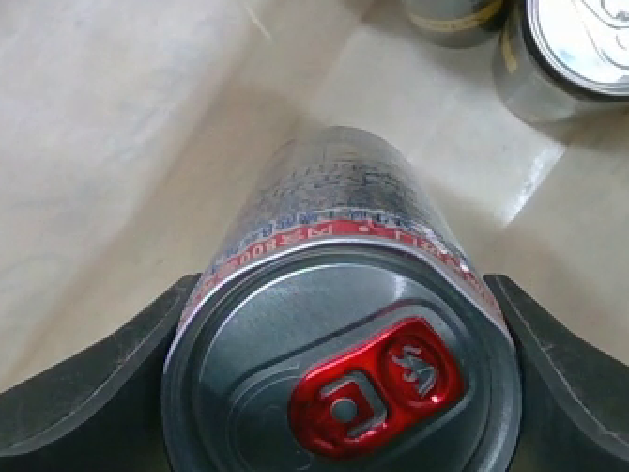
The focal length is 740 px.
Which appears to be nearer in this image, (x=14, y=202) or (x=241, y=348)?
(x=241, y=348)

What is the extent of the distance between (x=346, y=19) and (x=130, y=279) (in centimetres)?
15.4

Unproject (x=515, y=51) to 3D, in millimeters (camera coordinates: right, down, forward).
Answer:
(68, -62, 242)

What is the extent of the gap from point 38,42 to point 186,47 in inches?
1.63

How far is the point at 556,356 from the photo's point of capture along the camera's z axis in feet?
0.318

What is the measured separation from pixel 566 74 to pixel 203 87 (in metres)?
0.107

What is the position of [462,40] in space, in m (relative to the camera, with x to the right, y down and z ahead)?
(0.067, -0.088, 0.325)

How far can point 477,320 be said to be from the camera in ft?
0.333

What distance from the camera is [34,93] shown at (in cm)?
17.8

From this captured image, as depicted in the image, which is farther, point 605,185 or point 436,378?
point 605,185

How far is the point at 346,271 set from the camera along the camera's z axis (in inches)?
3.97

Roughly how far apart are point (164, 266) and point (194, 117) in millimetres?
130

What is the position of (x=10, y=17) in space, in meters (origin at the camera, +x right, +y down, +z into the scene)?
(-0.065, -0.047, 0.161)

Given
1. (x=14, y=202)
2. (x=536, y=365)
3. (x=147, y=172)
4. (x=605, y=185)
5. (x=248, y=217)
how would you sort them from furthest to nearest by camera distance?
(x=605, y=185)
(x=147, y=172)
(x=14, y=202)
(x=248, y=217)
(x=536, y=365)

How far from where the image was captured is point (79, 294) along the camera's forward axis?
243 millimetres

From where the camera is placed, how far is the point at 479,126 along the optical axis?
0.355 metres

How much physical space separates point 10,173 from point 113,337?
0.094 meters

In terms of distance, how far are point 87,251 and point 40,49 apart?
74mm

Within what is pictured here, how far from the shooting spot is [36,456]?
72 millimetres

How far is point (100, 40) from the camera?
17.9 centimetres

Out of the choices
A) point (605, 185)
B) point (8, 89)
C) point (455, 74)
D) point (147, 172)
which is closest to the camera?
point (8, 89)

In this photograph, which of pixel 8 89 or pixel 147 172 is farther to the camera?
pixel 147 172

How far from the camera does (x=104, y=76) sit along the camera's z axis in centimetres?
18.9
